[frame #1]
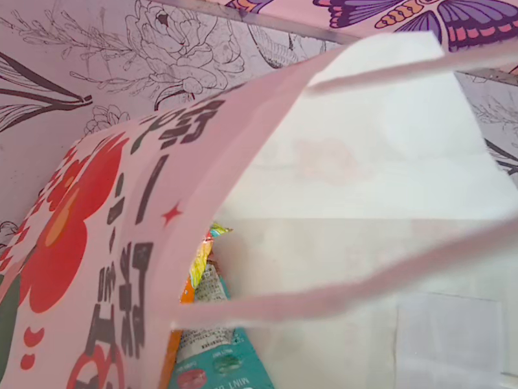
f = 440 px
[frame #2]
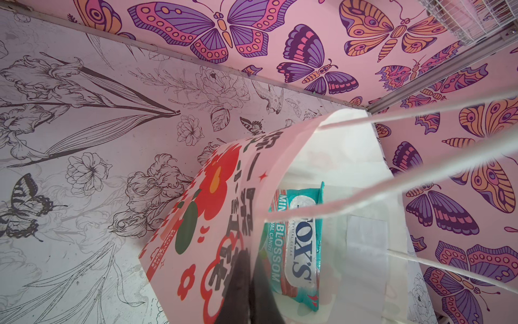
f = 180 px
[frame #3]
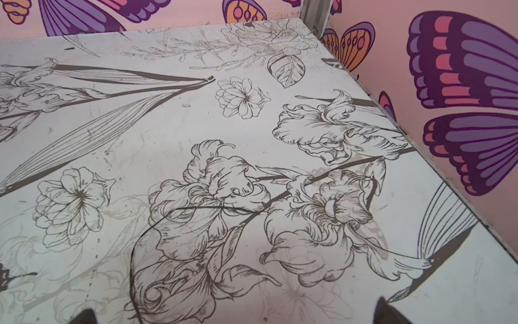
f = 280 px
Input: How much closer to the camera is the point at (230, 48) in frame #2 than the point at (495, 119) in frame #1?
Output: 26.3 cm
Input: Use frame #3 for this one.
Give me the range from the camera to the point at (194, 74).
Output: 31.1 cm
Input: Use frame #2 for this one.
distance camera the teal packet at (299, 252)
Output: 20.4 cm
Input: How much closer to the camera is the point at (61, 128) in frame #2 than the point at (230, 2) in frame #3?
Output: 13.3 cm
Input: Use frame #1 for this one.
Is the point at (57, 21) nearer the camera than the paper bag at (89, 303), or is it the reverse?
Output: the paper bag at (89, 303)
